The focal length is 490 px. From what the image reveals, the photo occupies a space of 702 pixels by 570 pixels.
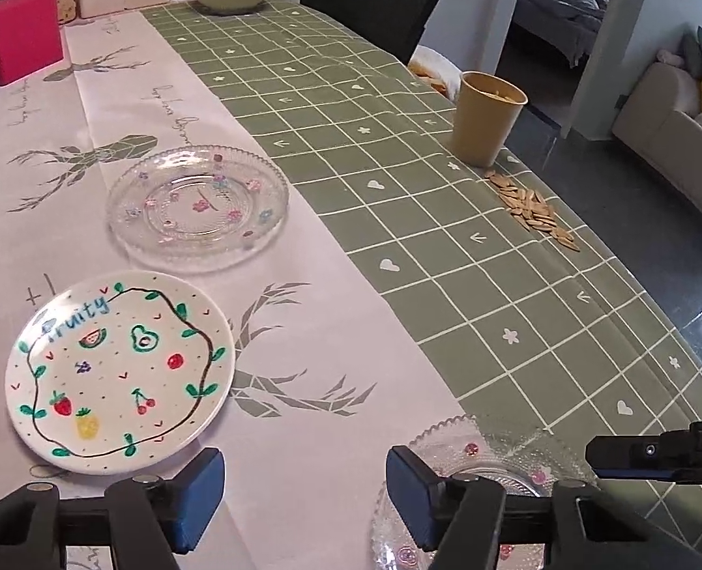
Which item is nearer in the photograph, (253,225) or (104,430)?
(104,430)

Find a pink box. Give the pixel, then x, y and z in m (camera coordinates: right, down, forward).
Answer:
(15, 34), at (-0.468, -0.386, 0.514)

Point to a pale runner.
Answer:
[186, 122]

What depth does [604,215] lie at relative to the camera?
6.360 feet

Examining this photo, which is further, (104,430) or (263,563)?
(104,430)

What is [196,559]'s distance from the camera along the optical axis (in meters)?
0.21

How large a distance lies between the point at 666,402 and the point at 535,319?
13.6 centimetres

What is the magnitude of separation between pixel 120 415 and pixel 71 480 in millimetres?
48

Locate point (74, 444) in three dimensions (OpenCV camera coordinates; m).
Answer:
(-0.153, 0.086, 0.228)

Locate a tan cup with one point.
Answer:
[489,116]

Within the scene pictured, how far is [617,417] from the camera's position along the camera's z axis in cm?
31.3

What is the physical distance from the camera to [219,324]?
29.7 cm

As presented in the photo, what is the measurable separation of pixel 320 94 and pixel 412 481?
544 mm

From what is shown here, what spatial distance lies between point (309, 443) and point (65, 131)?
44.0 centimetres

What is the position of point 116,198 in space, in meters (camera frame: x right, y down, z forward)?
(-0.198, -0.079, 0.379)

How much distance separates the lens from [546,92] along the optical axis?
9.344ft

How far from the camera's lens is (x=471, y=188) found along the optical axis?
47.1 centimetres

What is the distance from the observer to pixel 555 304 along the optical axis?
15.01 inches

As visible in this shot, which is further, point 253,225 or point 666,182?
point 666,182

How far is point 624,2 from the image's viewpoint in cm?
181.5
